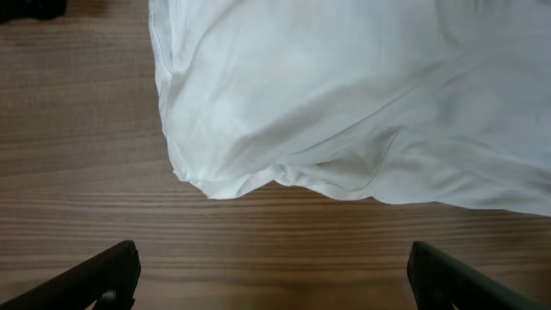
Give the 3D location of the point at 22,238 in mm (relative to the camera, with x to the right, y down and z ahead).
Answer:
(-238, 78, 260)

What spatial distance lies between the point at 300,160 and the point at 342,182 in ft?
0.149

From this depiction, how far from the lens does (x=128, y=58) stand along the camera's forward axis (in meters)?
0.186

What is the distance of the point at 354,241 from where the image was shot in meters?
0.286

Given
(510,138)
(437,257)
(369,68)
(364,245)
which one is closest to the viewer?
(437,257)

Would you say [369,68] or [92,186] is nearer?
[369,68]

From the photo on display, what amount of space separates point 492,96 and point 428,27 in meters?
0.081

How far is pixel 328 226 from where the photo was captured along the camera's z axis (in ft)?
0.897

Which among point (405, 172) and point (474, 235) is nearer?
point (405, 172)

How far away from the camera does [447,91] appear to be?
21.0cm

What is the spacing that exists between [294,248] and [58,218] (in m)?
0.223

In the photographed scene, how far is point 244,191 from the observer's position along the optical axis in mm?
243

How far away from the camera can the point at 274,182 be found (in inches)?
9.59

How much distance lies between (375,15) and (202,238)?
0.778 feet

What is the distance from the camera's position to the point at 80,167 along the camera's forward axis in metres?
0.225

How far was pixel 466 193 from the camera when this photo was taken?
0.852 ft

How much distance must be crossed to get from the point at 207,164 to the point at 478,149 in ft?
0.748

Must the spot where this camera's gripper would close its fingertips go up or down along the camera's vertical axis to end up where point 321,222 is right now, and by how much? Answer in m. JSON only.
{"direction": "down", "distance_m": 0.031}

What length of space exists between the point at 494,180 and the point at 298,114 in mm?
198

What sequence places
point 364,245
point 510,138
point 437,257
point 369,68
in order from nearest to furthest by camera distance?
point 437,257 → point 369,68 → point 510,138 → point 364,245

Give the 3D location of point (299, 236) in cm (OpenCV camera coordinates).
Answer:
(2.3, 8.0, 27.8)

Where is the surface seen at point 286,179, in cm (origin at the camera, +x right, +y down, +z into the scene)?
(0.9, 2.0, 24.0)

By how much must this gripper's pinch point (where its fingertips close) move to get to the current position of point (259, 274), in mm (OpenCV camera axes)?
(-17, 95, 208)

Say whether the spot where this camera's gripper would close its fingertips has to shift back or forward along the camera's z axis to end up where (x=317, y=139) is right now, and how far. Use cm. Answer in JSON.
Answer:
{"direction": "forward", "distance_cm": 12.6}

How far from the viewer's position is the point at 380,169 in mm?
242

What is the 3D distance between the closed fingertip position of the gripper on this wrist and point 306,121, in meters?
0.134

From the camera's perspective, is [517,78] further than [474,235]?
No
